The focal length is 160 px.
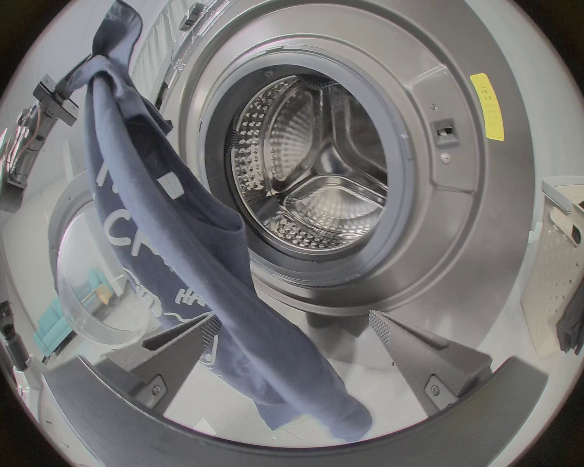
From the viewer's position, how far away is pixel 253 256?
0.297m

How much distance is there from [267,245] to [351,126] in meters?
0.354

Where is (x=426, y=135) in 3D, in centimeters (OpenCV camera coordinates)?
(10.8, -7.9, 9.1)

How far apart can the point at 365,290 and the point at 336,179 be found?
325 mm

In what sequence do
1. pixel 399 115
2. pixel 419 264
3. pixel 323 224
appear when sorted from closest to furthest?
pixel 399 115
pixel 419 264
pixel 323 224

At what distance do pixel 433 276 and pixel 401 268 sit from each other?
0.126 feet

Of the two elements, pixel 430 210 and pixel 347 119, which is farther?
pixel 347 119

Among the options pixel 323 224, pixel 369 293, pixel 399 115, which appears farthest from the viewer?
pixel 323 224

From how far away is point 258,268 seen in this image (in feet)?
1.000

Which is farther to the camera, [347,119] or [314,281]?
[347,119]

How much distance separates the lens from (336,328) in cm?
26.3

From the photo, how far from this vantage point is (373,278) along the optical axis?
0.586 ft

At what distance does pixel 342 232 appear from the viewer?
1.639 feet

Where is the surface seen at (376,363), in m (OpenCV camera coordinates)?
(0.187, 0.293, 0.263)

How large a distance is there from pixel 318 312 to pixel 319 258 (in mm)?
99

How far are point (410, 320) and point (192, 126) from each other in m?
0.468

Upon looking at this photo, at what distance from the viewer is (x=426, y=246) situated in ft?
0.421

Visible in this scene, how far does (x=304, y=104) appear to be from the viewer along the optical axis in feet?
1.239

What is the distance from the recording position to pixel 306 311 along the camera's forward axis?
0.276 metres

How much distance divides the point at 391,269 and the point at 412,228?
54 mm

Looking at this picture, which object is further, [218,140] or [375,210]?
[375,210]

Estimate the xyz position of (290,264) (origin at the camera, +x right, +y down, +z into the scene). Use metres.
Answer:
(-0.005, 0.059, 0.282)

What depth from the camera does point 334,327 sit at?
0.868ft
